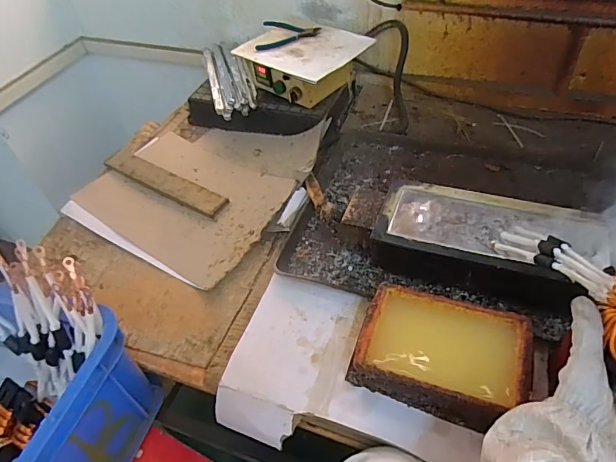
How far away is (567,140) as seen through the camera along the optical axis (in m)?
0.882

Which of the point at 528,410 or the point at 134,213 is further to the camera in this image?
the point at 134,213

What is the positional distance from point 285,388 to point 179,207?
1.472ft

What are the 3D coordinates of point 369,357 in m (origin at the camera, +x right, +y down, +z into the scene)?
(0.077, 0.156, 0.546)

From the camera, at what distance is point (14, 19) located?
4.141 feet

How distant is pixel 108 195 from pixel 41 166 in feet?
2.132

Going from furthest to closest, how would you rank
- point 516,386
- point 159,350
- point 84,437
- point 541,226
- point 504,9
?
point 504,9, point 159,350, point 541,226, point 84,437, point 516,386

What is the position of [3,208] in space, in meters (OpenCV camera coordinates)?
(-0.975, -0.073, 1.483)

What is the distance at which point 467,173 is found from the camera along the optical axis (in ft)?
2.713

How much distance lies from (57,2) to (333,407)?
1400 mm

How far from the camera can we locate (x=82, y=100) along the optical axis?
4.776 ft

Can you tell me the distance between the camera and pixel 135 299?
76.3 cm

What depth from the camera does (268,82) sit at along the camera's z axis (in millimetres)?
1003

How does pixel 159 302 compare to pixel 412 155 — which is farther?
pixel 412 155

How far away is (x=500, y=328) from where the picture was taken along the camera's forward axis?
0.551m

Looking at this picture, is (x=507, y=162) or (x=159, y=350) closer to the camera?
(x=159, y=350)

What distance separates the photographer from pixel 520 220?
63.0 centimetres

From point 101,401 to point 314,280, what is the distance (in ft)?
1.077

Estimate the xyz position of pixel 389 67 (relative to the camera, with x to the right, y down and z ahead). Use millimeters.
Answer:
(198, -394, 1060)

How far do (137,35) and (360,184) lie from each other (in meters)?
1.015

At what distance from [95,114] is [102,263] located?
0.867 meters

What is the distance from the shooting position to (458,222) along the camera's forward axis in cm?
64.8

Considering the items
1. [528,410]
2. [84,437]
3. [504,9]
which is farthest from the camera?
[504,9]
